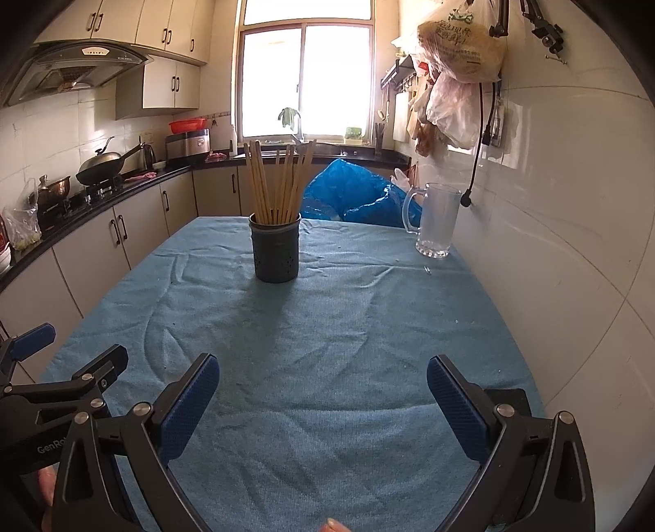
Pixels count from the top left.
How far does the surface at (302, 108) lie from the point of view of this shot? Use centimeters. approx. 170.0 cm
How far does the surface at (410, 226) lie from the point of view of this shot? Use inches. approx. 21.2 in
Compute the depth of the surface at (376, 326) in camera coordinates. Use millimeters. approx. 328 mm
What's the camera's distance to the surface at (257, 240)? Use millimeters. approx. 364 mm
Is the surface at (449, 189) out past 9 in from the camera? yes
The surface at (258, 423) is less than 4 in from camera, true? no
